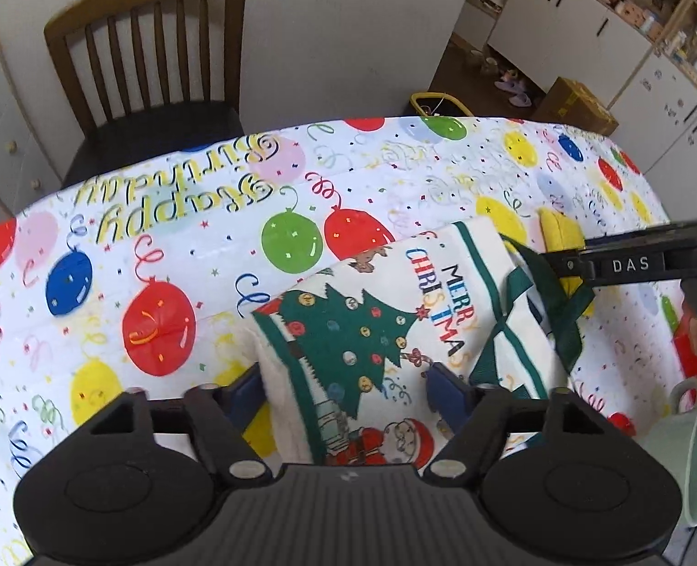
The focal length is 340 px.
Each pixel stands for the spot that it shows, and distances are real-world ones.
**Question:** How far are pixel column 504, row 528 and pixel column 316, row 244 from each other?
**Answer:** Around 0.176 metres, point to point.

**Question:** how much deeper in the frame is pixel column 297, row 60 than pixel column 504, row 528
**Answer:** 0.770 metres farther.

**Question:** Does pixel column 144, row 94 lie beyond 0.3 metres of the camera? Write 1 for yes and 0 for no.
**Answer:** 1

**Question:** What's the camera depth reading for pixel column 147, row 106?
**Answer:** Pixel column 147, row 106 sits about 0.653 metres away.

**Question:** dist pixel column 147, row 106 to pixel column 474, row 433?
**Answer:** Around 0.912 metres.

